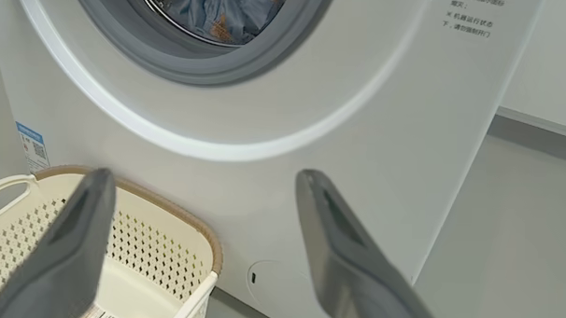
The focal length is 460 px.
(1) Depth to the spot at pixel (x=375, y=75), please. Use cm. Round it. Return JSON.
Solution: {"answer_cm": 39}
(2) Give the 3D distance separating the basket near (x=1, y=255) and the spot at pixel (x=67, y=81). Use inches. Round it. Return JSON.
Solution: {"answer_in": 10}
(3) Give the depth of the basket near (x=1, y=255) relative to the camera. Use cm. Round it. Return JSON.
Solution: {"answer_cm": 54}
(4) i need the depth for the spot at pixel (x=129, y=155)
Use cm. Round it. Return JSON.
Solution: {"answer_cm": 56}
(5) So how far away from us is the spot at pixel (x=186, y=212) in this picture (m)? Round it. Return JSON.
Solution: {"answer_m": 0.55}
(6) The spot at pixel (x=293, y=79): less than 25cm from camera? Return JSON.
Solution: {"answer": false}
